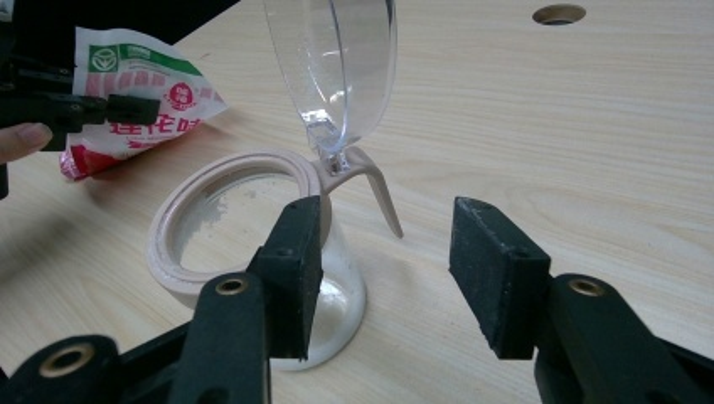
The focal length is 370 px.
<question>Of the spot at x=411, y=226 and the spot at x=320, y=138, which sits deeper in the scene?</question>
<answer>The spot at x=411, y=226.</answer>
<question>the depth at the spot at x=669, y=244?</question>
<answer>19.5 cm.</answer>
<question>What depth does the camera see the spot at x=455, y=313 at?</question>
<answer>19.8 cm.</answer>
